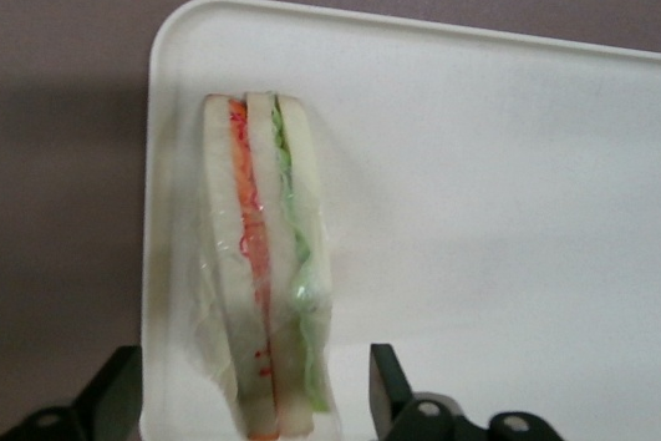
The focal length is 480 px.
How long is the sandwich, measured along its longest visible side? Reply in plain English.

At full length, the sandwich measures close to 0.149 meters.

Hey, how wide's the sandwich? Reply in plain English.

The breadth of the sandwich is about 0.047 meters.

